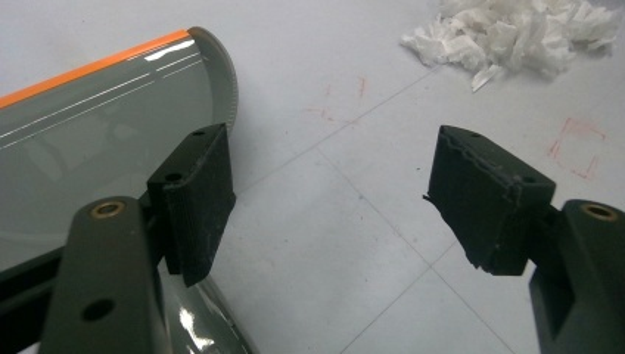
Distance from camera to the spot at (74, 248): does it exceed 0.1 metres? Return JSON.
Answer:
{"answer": false}
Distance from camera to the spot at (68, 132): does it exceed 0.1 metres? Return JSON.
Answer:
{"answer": true}
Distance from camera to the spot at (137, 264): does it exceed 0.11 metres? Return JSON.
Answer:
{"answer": false}
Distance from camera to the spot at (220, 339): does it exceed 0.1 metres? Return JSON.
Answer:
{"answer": true}
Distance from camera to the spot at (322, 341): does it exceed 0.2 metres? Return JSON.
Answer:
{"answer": false}
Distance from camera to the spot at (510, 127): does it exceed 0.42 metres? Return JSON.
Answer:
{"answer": false}
